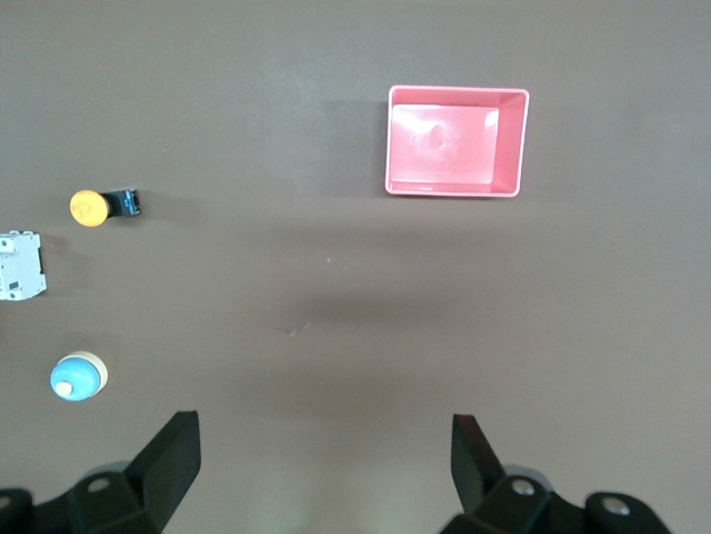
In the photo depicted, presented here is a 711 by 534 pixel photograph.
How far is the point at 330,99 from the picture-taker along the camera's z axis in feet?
1.643

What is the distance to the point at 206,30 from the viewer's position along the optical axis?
482 millimetres

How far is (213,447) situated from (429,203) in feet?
1.494

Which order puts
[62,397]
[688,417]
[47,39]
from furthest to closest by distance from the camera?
[688,417]
[62,397]
[47,39]

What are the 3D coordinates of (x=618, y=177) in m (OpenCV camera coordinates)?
(0.320, -0.112, 0.525)

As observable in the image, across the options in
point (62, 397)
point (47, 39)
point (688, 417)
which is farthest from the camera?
point (688, 417)

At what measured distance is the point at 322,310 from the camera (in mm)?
563

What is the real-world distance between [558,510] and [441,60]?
0.492 meters

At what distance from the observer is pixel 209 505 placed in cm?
63.7

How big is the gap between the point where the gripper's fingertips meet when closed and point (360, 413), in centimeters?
45.9

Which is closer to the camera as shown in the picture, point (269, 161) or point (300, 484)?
point (269, 161)

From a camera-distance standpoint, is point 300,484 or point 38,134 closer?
point 38,134

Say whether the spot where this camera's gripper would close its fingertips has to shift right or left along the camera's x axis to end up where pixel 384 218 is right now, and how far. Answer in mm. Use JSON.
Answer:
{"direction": "right", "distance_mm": 44}

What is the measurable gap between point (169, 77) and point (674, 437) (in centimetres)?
82.8

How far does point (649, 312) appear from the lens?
0.567 metres

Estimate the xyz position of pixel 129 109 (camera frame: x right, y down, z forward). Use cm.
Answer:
(-26.9, -18.7, 50.2)

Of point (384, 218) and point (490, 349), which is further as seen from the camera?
point (490, 349)

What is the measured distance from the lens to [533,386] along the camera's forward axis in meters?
0.592

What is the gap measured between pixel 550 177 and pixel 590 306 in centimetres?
18.1

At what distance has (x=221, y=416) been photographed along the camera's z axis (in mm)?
601

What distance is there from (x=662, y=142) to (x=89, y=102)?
68.5 centimetres

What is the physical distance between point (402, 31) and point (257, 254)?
31.3 centimetres

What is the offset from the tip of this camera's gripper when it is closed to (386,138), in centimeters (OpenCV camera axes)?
(4.4, -21.5, 34.8)

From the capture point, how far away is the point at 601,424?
60.7cm

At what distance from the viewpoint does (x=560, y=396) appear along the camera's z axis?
59.6 centimetres

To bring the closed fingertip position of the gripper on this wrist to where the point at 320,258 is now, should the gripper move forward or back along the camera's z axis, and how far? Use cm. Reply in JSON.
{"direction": "forward", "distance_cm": 38.3}

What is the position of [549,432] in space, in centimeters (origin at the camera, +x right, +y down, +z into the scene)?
(27.3, 23.3, 60.9)
